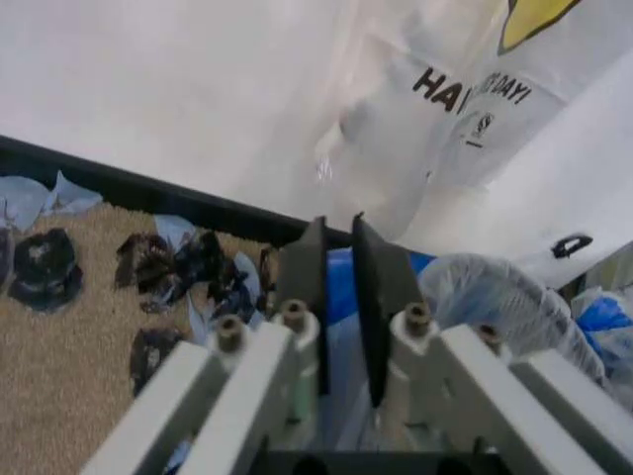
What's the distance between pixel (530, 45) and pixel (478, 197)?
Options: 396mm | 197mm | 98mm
197mm
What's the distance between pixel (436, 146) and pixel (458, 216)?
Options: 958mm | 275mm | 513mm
275mm
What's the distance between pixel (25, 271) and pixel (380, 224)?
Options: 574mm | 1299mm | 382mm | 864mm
382mm
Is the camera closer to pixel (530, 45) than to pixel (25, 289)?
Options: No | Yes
Yes
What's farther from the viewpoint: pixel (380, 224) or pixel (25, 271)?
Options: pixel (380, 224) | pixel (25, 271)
pixel (25, 271)
